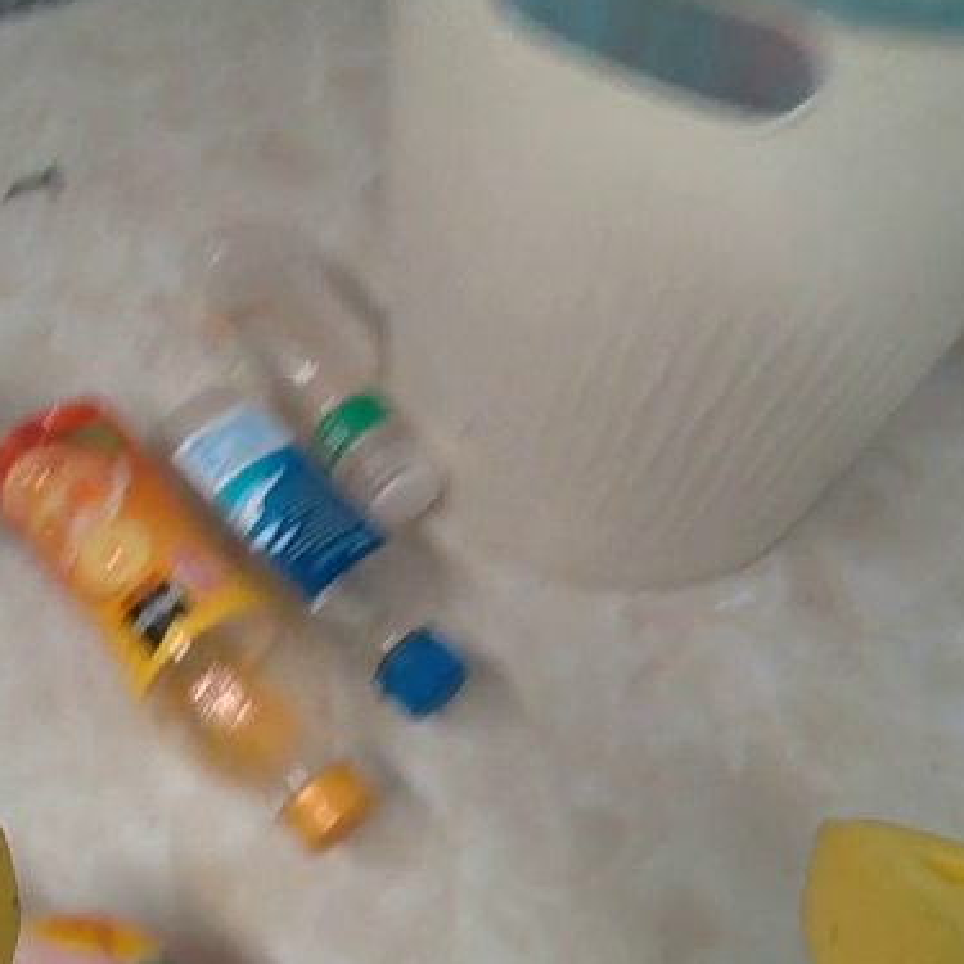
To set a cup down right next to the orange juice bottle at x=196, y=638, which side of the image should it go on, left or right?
left
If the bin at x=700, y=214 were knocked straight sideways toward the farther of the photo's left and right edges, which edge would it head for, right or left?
left
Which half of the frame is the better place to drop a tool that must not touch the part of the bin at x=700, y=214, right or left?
left
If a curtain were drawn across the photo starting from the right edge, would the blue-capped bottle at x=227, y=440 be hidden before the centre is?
no
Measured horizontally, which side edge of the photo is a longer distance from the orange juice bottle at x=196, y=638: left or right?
right
